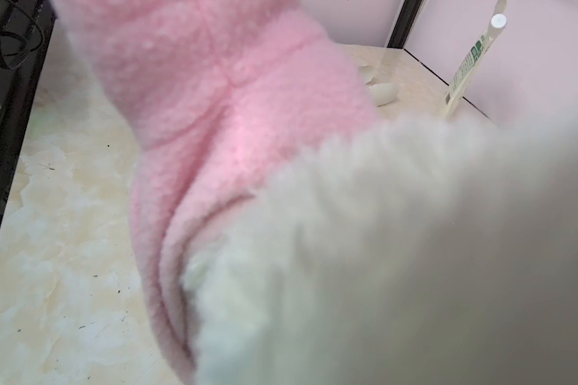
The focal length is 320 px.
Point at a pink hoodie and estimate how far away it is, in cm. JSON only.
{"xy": [229, 80], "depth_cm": 6.4}
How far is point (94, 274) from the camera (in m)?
0.235
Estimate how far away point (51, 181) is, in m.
0.282
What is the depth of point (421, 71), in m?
0.735
